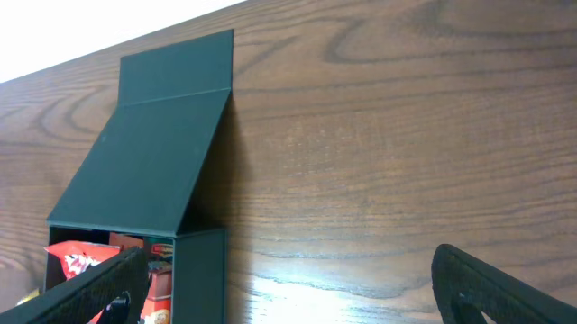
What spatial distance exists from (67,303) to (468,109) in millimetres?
290

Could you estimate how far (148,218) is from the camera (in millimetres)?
286

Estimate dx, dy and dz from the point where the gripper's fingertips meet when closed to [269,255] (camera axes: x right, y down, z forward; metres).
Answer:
(-0.018, 0.067, 0.219)

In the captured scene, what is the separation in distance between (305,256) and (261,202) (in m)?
0.074

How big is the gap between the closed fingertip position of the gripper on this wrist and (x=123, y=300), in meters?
0.049

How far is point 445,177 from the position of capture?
0.254 meters

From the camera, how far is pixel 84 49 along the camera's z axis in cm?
47.3

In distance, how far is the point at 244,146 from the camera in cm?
33.9

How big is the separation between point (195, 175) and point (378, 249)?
0.627 feet

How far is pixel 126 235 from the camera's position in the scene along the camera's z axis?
13.87 inches

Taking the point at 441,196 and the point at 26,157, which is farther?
the point at 26,157

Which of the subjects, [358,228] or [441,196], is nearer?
[441,196]

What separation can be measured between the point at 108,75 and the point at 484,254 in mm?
530

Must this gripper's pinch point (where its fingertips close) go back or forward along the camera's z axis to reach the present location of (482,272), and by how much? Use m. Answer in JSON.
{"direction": "back", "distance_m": 0.021}

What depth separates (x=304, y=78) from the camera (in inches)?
12.49

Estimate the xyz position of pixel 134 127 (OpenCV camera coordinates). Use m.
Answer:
(-0.198, -0.044, 0.383)

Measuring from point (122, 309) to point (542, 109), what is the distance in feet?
0.997

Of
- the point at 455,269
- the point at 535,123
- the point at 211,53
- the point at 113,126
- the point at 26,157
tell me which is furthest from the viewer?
the point at 26,157

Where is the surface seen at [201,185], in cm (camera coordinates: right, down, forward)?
(-10.3, 3.1, 35.8)

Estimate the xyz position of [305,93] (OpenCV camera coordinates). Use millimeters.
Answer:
(21, -73, 315)

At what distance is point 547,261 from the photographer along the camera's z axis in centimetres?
22.1

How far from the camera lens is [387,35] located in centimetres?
28.6

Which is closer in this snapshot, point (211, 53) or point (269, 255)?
point (269, 255)

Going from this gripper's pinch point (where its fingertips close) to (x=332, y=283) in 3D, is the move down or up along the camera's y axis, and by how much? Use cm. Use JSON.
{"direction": "down", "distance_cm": 8.6}

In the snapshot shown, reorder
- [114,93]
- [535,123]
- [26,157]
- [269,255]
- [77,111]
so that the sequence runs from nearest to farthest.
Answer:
[535,123], [269,255], [114,93], [77,111], [26,157]

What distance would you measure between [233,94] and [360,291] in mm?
255

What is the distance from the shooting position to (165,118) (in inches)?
14.52
